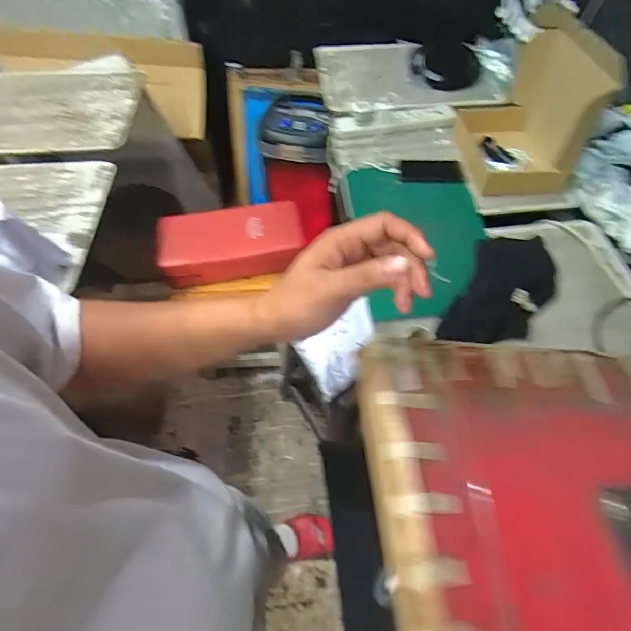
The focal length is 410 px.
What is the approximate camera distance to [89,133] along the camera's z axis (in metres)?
1.055

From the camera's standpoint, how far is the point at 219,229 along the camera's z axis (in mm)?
1207

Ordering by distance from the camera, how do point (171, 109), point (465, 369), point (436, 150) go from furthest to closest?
1. point (171, 109)
2. point (436, 150)
3. point (465, 369)

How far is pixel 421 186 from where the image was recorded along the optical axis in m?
0.963

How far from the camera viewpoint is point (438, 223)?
2.976 ft

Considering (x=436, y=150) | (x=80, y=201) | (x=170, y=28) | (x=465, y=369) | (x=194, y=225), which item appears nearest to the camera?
(x=465, y=369)

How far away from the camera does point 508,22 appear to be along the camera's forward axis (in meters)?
1.306

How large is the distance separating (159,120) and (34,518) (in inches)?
55.72

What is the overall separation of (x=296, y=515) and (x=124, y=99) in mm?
1309

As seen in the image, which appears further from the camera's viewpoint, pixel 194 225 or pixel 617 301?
pixel 194 225

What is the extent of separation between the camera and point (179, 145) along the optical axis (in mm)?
1506

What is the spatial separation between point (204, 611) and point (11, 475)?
179 millimetres

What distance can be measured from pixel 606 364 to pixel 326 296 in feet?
1.119

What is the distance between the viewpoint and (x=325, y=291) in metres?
0.295

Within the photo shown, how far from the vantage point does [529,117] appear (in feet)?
3.418

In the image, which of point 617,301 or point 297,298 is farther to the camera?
point 617,301

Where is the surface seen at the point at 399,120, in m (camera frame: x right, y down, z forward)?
(0.239, -0.555, 1.100)

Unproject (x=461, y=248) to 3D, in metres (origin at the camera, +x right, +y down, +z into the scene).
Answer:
(0.317, -0.148, 0.865)

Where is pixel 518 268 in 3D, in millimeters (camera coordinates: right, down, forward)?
(425, -101, 832)

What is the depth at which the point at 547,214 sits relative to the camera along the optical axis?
913 mm

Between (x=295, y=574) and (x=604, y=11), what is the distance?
5.587 ft

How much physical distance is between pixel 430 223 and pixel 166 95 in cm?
119.4

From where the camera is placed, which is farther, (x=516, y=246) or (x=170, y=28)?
(x=170, y=28)
